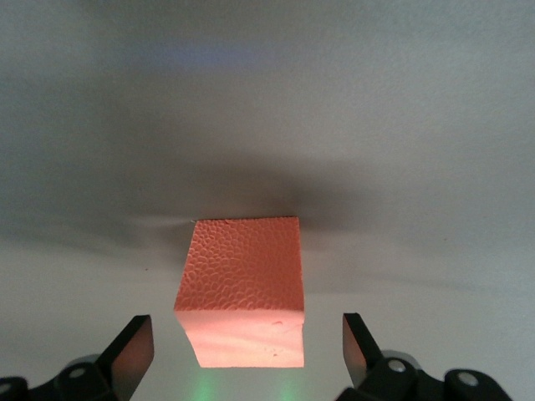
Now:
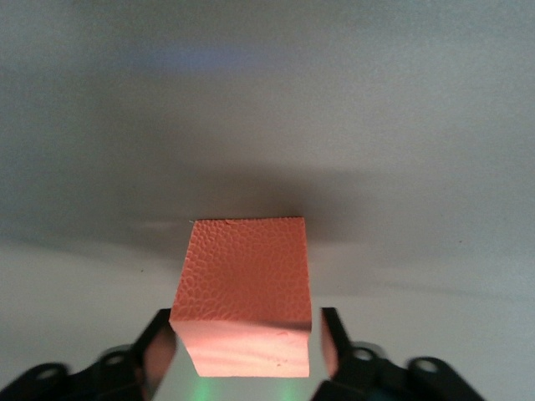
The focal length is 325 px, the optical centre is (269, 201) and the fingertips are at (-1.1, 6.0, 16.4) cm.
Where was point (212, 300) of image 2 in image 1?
[213, 292]
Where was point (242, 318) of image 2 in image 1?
[240, 307]
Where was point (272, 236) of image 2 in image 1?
[268, 234]
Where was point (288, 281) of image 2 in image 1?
[283, 274]
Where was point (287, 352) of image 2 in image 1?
[282, 342]
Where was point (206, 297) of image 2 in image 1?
[207, 289]
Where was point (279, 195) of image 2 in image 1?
[276, 195]
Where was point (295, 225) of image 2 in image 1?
[290, 224]
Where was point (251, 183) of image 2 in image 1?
[249, 184]
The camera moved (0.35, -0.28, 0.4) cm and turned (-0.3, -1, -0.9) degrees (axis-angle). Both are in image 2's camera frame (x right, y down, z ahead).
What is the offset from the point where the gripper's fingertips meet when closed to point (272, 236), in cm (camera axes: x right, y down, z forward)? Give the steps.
In image 1: (268, 234)
Lens distortion: small
Without the rotation = (268, 234) rotated by (0.3, 1, 0.9) degrees = (273, 232)
Shift in y = 232 - 236 = -4 px, too small to triangulate
Depth ≈ 17.3 cm
Right of the camera = (x - centre x) * depth / focal length = (272 - 269) * 17.3 / 325 = 0.2 cm
Down from the camera = (y - centre y) * depth / focal length = (236 - 201) * 17.3 / 325 = 1.9 cm
From the fingertips = (right, down, depth) - fingertips = (0.2, 1.9, 17.3) - (-1.1, 6.0, 16.4) = (1.3, -4.1, 0.9) cm
Would closing now pinch that exact spot? no
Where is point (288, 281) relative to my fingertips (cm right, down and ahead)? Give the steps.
In image 1: (283, 274)
Lens distortion: small
Without the rotation = (283, 274) rotated by (0.3, 1, 0.9) degrees = (288, 273)
Shift in y = 273 - 281 = -8 px, too small to triangulate
Depth ≈ 15.2 cm
Right of the camera = (x - centre x) * depth / focal length = (288 - 269) * 15.2 / 325 = 0.9 cm
Down from the camera = (y - centre y) * depth / focal length = (281 - 201) * 15.2 / 325 = 3.7 cm
From the fingertips = (right, down, depth) - fingertips = (0.9, 3.7, 15.2) - (-1.1, 6.0, 16.4) = (2.0, -2.3, -1.2) cm
Would closing now pinch that exact spot? no
